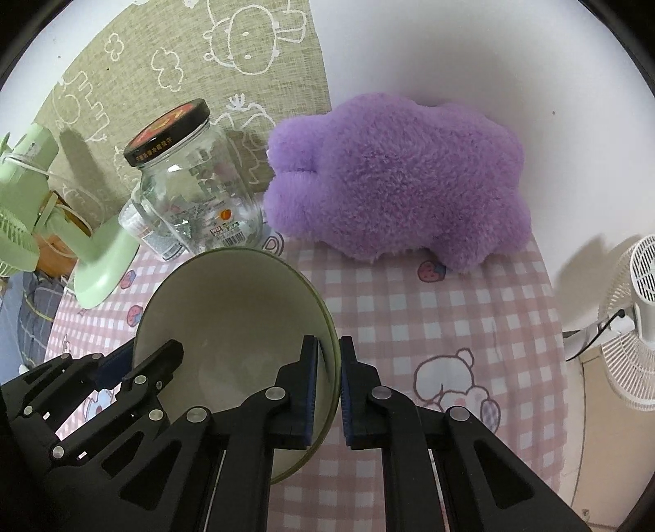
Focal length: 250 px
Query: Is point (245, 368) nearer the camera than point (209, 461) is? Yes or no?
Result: no
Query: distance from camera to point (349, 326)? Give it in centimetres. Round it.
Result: Depth: 18 centimetres.
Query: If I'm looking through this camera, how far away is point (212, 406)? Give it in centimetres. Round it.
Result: Maybe 14 centimetres.
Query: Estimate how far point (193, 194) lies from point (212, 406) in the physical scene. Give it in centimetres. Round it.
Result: Somewhere around 15 centimetres.
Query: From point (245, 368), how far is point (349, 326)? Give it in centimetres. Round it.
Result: It's about 8 centimetres.
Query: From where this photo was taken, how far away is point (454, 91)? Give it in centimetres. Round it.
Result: About 15 centimetres.
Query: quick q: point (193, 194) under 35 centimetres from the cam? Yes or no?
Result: yes
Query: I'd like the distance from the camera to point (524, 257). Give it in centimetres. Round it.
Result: 18 centimetres or so.
